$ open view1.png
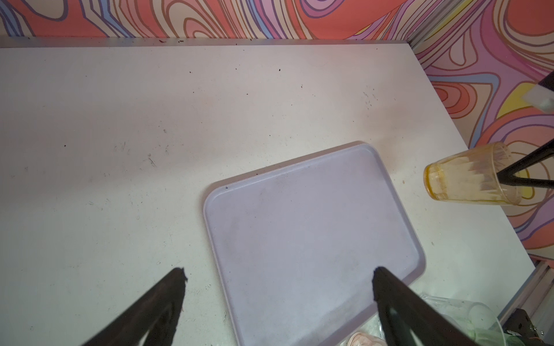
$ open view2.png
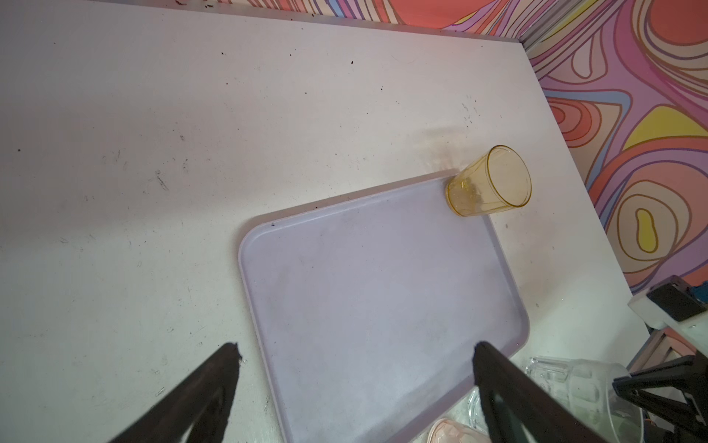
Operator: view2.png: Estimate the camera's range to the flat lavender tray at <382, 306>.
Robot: 12.4 in
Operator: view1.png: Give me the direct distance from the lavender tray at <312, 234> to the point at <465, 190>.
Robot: 9.4 in
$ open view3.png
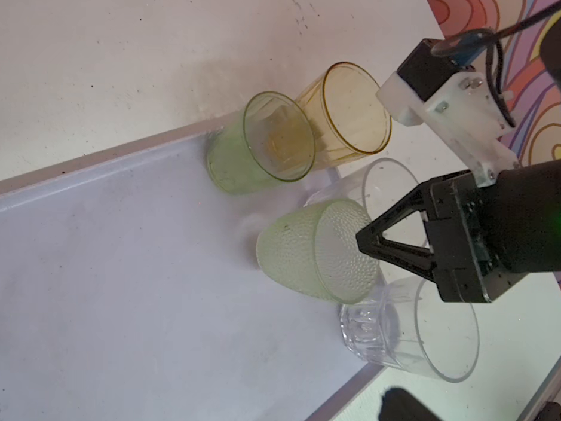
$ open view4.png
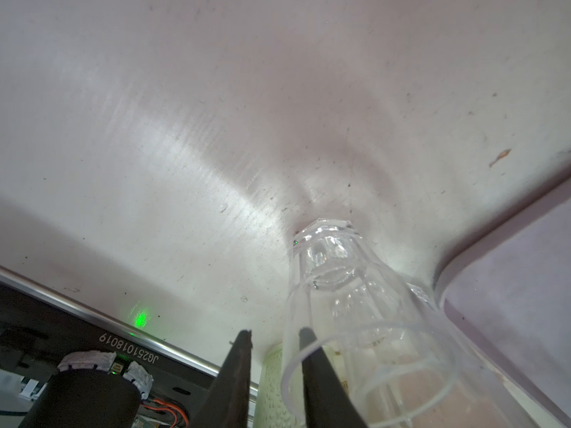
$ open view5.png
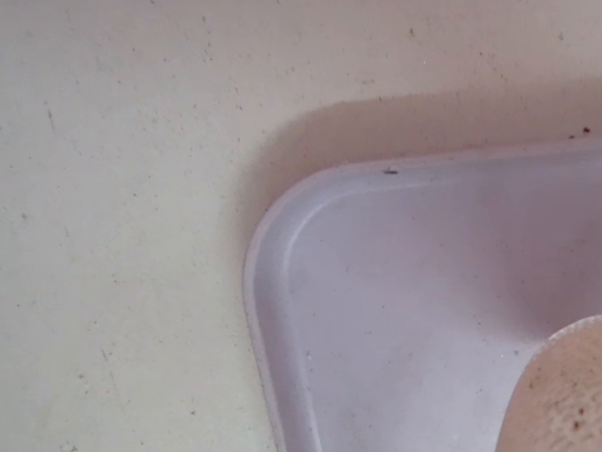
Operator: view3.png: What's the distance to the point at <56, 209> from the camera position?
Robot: 10.9 in
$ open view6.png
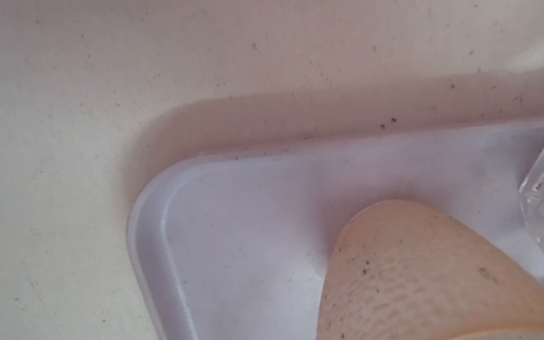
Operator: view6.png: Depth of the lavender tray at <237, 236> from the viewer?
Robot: 5.7 in
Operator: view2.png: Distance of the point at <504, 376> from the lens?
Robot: 2.9 in
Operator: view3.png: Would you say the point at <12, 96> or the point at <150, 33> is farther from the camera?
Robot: the point at <150, 33>
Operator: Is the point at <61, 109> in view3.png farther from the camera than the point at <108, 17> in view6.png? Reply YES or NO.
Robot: YES
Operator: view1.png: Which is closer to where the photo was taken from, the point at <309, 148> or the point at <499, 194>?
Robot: the point at <499, 194>
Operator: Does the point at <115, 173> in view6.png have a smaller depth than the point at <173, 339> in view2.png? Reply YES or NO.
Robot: YES
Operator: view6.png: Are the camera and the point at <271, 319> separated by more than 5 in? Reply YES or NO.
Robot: YES
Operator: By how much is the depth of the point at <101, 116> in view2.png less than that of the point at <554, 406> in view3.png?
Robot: 14.8 in
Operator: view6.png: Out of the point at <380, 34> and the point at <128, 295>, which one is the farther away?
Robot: the point at <128, 295>
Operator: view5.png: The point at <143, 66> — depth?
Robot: 7.0 in
